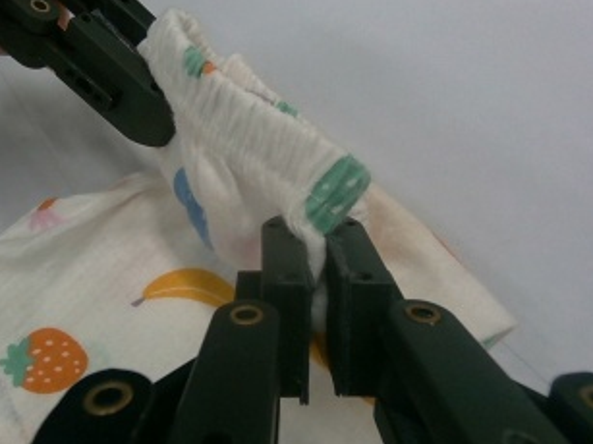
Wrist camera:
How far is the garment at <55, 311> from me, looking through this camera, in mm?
161

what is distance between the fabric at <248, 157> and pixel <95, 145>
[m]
0.15

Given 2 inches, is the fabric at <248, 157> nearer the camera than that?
no

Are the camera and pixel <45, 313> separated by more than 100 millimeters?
yes

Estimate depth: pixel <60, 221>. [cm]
17

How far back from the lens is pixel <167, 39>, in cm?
10

